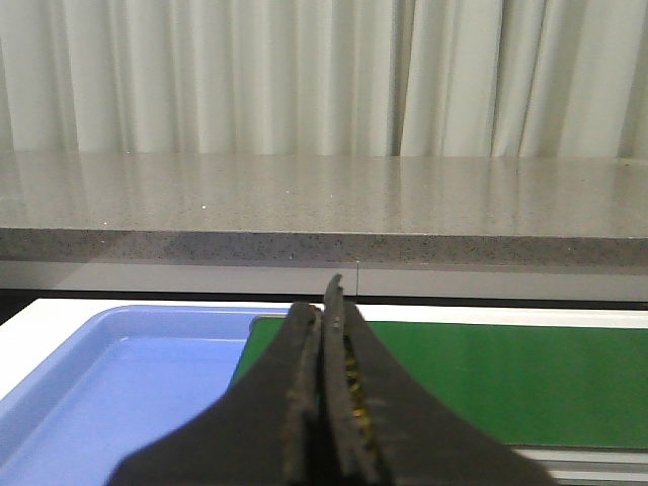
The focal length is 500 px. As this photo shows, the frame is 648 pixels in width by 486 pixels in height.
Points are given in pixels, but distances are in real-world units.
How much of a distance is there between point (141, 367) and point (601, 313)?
0.480 meters

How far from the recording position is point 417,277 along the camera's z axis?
1.976 ft

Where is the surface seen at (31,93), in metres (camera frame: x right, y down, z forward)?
(-0.586, -0.259, 1.010)

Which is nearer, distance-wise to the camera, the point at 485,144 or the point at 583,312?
the point at 583,312

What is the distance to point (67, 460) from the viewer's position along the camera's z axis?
0.358 metres

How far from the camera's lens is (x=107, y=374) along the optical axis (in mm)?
459

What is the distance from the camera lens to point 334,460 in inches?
2.77

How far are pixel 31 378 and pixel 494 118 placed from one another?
2.873ft

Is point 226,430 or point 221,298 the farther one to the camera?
point 221,298

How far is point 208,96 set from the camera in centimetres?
100.4

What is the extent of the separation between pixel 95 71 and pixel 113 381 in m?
0.757

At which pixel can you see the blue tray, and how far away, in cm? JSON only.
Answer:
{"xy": [122, 374], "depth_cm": 46.0}

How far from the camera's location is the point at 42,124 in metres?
1.026

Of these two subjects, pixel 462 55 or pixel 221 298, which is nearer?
pixel 221 298

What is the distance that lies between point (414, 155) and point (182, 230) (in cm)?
56.7

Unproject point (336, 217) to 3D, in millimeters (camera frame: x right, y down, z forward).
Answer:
(15, -7, 635)

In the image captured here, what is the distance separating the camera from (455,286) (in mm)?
605

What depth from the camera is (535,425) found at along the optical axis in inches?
12.58
